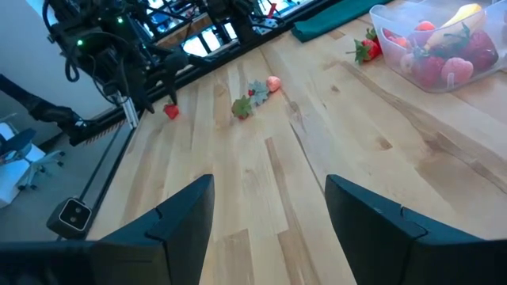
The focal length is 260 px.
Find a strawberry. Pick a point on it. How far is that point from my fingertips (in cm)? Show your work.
Where the fingertips would meet: at (278, 186), depth ≈ 10.9 cm
Strawberry: at (367, 51), depth ≈ 39.5 cm
Forward = object depth - fingertip depth = 39.5 - 10.9 = 28.6 cm
Right of the fingertips ≈ 16.4 cm
Down from the fingertips ≈ -15.8 cm
Straight-line distance = √(forward² + right² + down²) = √(28.6² + 16.4² + (-15.8)²) = 36.6 cm
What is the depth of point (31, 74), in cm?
312.4
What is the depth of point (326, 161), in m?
0.29
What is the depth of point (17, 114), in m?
3.24
